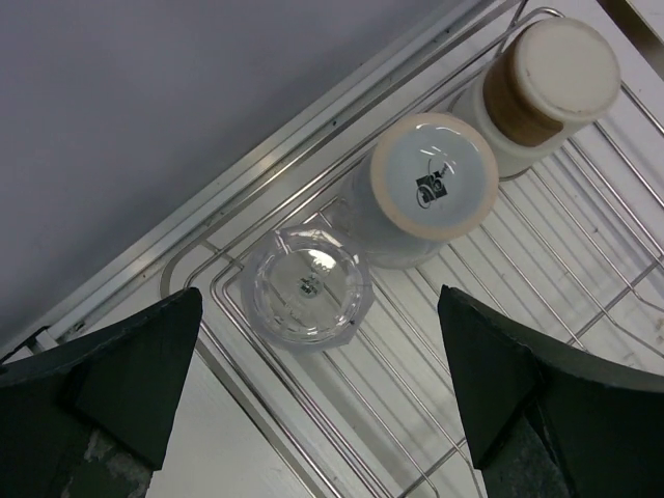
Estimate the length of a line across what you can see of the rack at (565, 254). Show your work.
Real span ~ 37.5 cm
Edges: (263, 413), (639, 155)
Apparent span = sqrt((639 - 263)**2 + (413 - 155)**2) = 456 px
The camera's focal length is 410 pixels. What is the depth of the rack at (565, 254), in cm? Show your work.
Distance = focal length * real span / apparent span = 410 * 37.5 / 456 = 33.7 cm
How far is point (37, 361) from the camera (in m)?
0.085
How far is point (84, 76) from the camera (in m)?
0.163
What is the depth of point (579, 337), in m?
0.323
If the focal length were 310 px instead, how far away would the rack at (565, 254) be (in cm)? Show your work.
Distance = focal length * real span / apparent span = 310 * 37.5 / 456 = 25.5 cm
